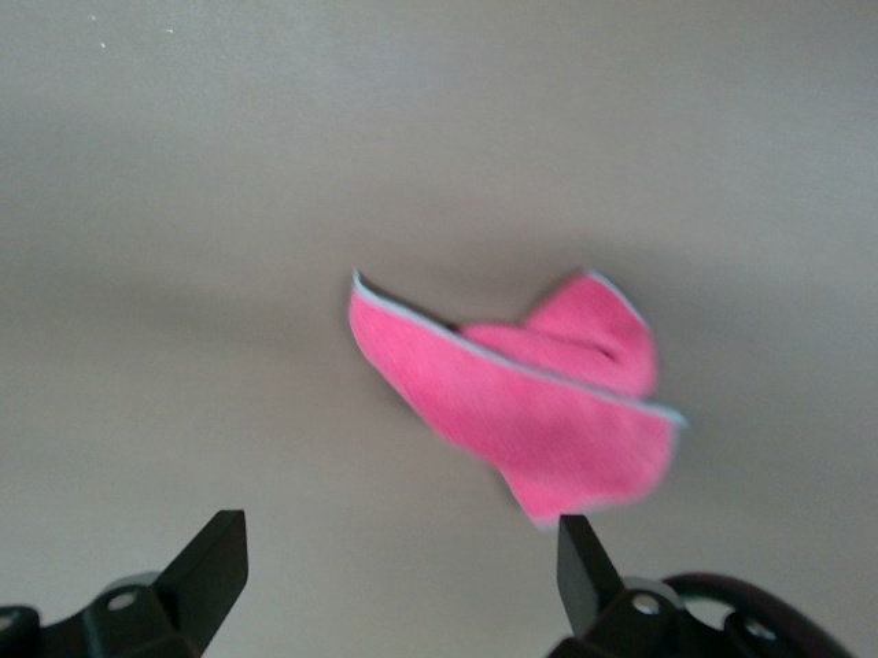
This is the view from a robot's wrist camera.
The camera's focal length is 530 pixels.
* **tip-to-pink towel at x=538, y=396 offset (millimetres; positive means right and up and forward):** (68, 4, 147)
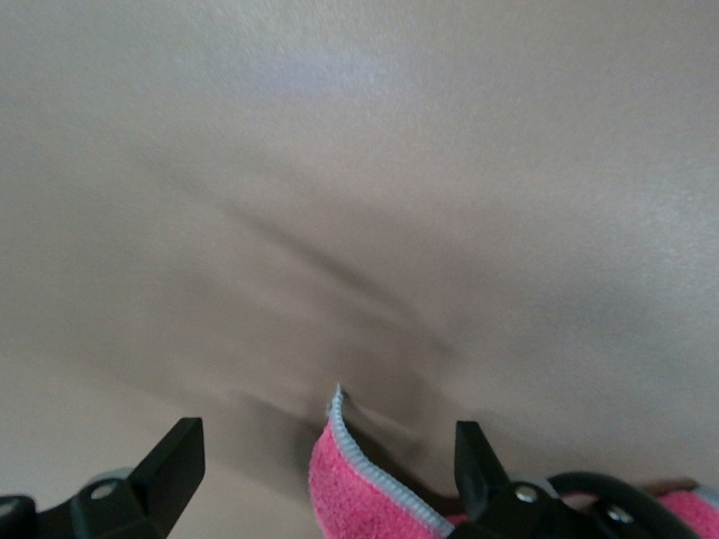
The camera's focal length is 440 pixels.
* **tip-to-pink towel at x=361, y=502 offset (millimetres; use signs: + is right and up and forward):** (10, -17, -19)
